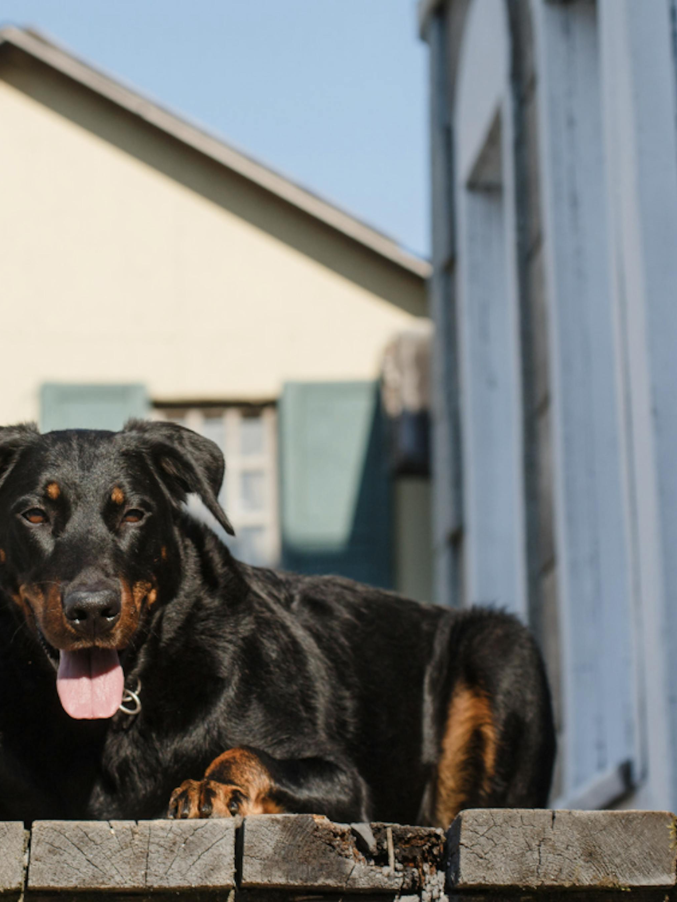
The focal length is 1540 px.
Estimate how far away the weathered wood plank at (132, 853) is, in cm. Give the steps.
Endpoints: (29, 858), (235, 858)
True size ~ 29.8 cm
Apparent size = 235 - 29 = 206 px
Depth = focal length * true size / apparent size = 1540 * 29.8 / 206 = 222.8 cm
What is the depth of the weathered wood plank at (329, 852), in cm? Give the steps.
Endpoints: (242, 851), (444, 862)
True size ~ 29.0 cm
Apparent size = sqrt((444 - 242)**2 + (862 - 851)**2) = 202 px
Depth = focal length * true size / apparent size = 1540 * 29.0 / 202 = 221.1 cm
